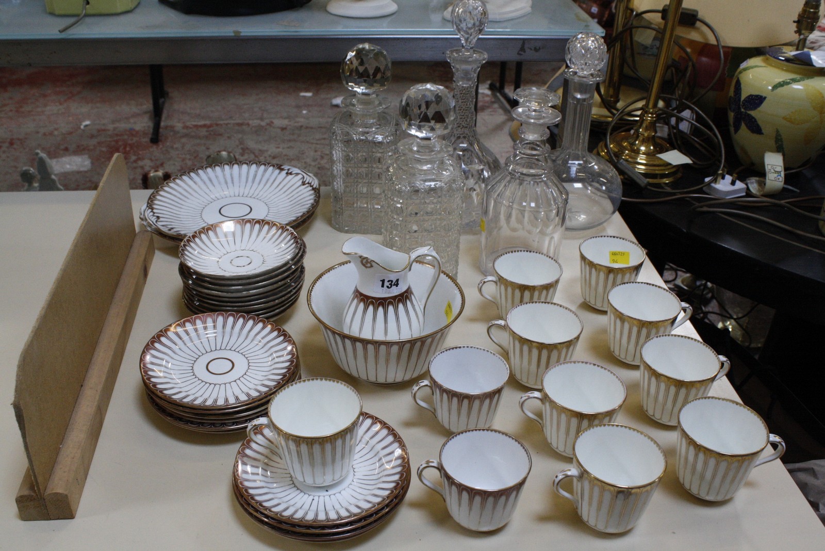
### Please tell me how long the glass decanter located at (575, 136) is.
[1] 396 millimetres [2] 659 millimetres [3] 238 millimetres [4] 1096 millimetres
3

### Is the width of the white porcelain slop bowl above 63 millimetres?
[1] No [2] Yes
2

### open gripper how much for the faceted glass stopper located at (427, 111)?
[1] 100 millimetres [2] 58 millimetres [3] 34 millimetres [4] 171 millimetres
2

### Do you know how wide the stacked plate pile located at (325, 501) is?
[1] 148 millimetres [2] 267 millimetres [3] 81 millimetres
1

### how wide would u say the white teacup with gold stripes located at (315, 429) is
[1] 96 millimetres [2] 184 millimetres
1

